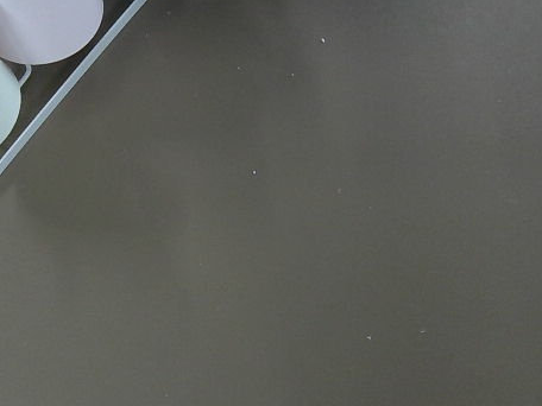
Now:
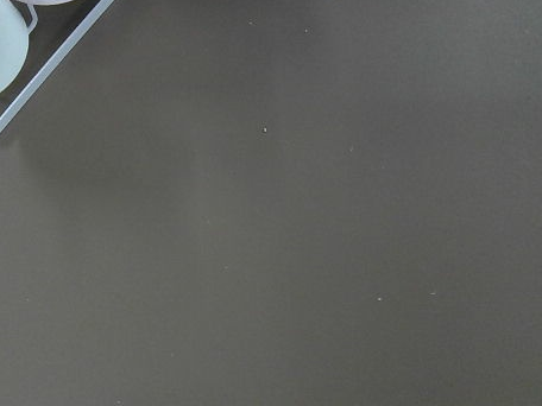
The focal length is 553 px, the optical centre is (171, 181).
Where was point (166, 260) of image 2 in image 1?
[160, 303]
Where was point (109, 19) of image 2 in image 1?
[101, 67]
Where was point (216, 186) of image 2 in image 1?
[208, 229]
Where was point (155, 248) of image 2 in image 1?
[148, 291]
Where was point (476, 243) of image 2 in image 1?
[463, 282]
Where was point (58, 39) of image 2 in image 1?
[52, 87]
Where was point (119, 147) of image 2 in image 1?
[112, 192]
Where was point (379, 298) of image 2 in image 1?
[369, 337]
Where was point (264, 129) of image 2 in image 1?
[253, 172]
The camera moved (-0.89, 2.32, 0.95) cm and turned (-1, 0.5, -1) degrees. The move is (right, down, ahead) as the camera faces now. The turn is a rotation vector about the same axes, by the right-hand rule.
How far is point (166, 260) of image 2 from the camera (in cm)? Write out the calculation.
In image 1: (160, 303)
Lens distortion: small
Corrected for the turn = (160, 303) rotated by (1, -0.5, 1) degrees = (153, 293)
Disparity in y = 293 - 260 = 33 px
Pixels from centre = 293 - 181 = 112 px
Depth = (focal length · move down - pixels from centre · move ahead) / disparity = (553 · 2.32 - 112 · 0.95) / 33 = (1282.96 - 106.4) / 33 = 1176.56 / 33 = 35.7 cm
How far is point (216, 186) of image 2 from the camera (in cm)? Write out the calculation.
In image 1: (208, 229)
Lens distortion: small
Corrected for the turn = (208, 229) rotated by (1, -0.5, 1) degrees = (202, 220)
Disparity in y = 220 - 186 = 34 px
Pixels from centre = 220 - 181 = 39 px
Depth = (focal length · move down - pixels from centre · move ahead) / disparity = (553 · 2.32 - 39 · 0.95) / 34 = (1282.96 - 37.05) / 34 = 1245.91 / 34 = 36.6 cm
